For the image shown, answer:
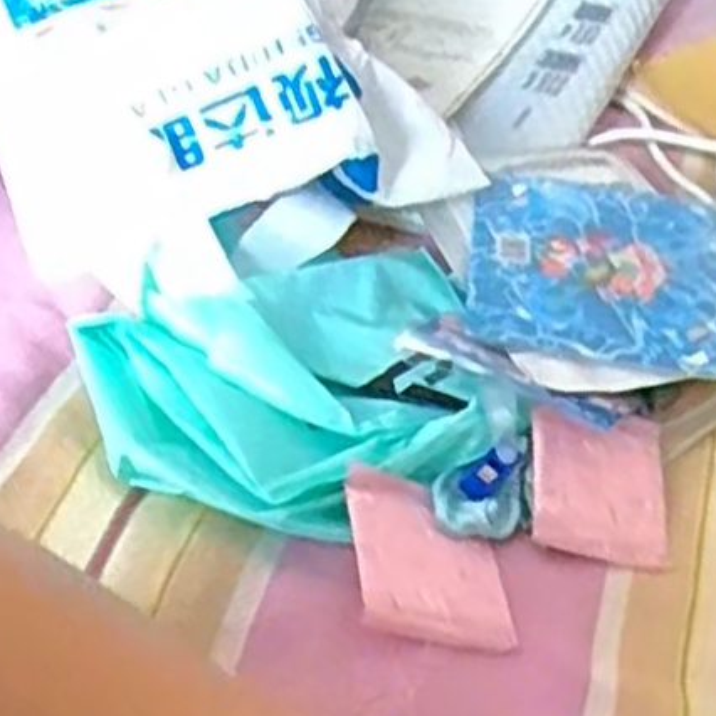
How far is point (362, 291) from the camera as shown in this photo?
498 millimetres

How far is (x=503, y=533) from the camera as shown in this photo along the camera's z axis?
0.425 m

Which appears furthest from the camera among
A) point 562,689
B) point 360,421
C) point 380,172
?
point 380,172

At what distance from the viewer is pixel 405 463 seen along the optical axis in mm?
434

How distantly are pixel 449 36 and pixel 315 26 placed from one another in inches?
8.83

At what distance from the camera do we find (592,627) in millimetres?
409

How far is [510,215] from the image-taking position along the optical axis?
0.530 meters

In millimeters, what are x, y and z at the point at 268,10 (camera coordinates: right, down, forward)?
(-34, -130, 463)

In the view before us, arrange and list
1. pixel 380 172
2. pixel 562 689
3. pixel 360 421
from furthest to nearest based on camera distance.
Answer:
pixel 380 172 > pixel 360 421 > pixel 562 689

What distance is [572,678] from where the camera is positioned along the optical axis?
391 mm

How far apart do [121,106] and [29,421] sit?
0.420 feet

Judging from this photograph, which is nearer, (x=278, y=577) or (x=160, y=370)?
(x=278, y=577)

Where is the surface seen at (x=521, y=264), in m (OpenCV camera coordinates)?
(0.069, -0.038, 0.504)

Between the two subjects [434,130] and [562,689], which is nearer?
[562,689]

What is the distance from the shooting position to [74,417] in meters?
0.462

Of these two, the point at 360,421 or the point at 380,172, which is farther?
the point at 380,172

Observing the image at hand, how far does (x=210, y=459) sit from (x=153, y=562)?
1.80 inches

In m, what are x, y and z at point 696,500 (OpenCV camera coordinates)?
(0.135, 0.057, 0.462)

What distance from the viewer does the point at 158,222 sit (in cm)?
47.3

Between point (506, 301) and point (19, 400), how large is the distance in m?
0.202

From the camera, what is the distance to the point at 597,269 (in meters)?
0.513

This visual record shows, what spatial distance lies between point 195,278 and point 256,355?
1.58 inches

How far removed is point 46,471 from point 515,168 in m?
0.268
